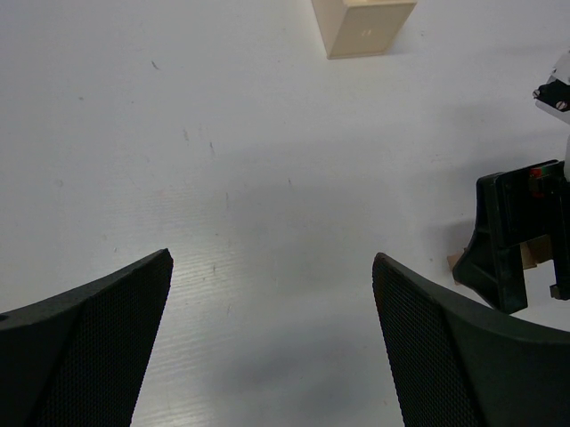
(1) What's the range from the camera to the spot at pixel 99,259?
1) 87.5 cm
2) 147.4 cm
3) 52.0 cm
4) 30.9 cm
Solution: 4
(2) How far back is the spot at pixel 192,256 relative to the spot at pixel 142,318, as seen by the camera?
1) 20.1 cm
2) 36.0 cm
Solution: 1
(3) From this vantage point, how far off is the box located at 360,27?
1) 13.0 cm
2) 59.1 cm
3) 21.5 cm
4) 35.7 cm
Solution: 4
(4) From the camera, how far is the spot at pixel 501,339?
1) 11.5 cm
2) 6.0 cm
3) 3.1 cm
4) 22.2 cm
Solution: 2
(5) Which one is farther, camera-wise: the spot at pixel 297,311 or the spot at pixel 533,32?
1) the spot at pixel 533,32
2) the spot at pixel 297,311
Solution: 1
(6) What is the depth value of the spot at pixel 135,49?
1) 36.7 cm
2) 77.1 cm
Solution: 1
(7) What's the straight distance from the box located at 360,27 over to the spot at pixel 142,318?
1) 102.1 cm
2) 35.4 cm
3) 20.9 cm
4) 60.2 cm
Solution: 2
